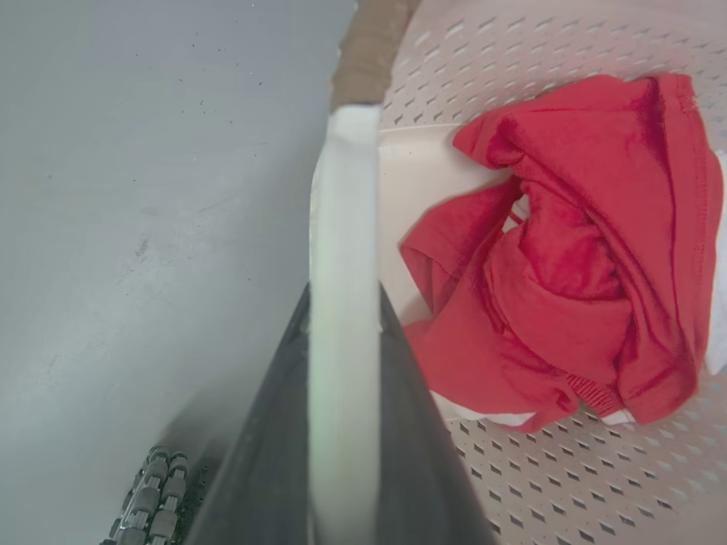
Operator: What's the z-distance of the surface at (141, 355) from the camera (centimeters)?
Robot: About 26.0 centimeters.
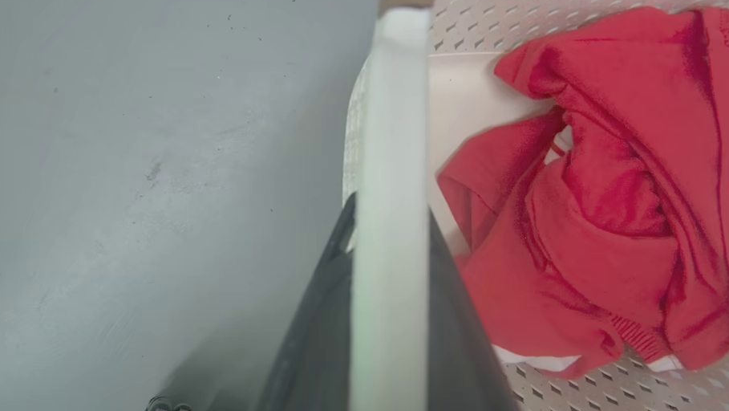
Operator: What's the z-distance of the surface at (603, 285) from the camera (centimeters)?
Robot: About 21.0 centimeters.
